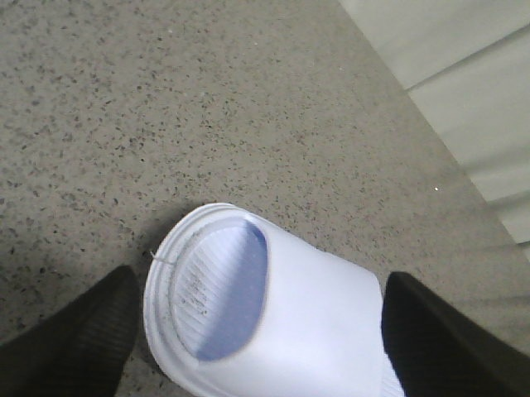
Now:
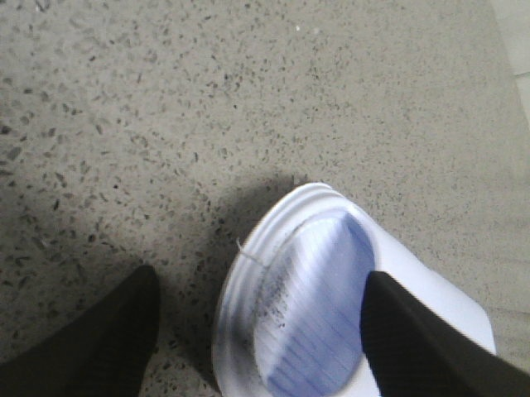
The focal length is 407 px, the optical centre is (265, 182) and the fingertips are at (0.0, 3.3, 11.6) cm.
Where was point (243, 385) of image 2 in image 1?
[171, 352]
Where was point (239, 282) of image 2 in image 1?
[155, 279]
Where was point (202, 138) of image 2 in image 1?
[118, 187]
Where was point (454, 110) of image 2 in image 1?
[347, 129]
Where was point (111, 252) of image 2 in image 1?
[59, 278]
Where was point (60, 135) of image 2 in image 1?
[8, 202]
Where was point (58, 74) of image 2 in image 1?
[1, 162]
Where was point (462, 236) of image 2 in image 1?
[381, 230]
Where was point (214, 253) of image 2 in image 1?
[142, 270]
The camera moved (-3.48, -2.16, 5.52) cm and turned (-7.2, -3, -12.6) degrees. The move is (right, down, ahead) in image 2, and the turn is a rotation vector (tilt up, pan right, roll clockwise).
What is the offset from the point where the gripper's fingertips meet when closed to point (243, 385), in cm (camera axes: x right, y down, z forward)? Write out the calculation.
Same point in image 1: (171, 352)
Lens distortion: small
Without the rotation = (171, 352) rotated by (7.2, 3, 12.6) degrees = (169, 273)
Shift in y = 273 - 385 = -112 px
Pixels from centre = 273 - 182 = 91 px
Depth = (focal length * move down - pixels from centre * move ahead) / shift = (407 * (-2.16) - 91 * 5.52) / (-112) = (-879.12 - 502.32) / (-112) = -1381.44 / (-112) = 12.3 cm
Right of the camera = (x - centre x) * depth / focal length = (243 - 265) * 12.3 / 407 = -0.7 cm
Down from the camera = (y - centre y) * depth / focal length = (385 - 182) * 12.3 / 407 = 6.1 cm
From the fingertips = (right, down, depth) - fingertips = (-0.7, 6.1, 12.3) - (0.0, 3.3, 11.6) = (-0.7, 2.8, 0.7) cm
If I closed now, would that point be between the fingertips? no
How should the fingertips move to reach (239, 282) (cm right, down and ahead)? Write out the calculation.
Same point in image 1: (155, 279)
Lens distortion: small
Without the rotation = (155, 279) rotated by (7.2, 3, 12.6) degrees = (167, 203)
Shift in y = 203 - 282 = -79 px
Pixels from centre = 203 - 182 = 21 px
Depth = (focal length * move down - pixels from centre * move ahead) / shift = (407 * (-2.16) - 21 * 5.52) / (-79) = (-879.12 - 115.92) / (-79) = -995.04 / (-79) = 12.6 cm
Right of the camera = (x - centre x) * depth / focal length = (239 - 265) * 12.6 / 407 = -0.8 cm
Down from the camera = (y - centre y) * depth / focal length = (282 - 182) * 12.6 / 407 = 3.1 cm
From the fingertips = (right, down, depth) - fingertips = (-0.8, 3.1, 12.6) - (0.0, 3.3, 11.6) = (-0.8, -0.2, 1.0) cm
If I closed now, would that point be between the fingertips? maybe
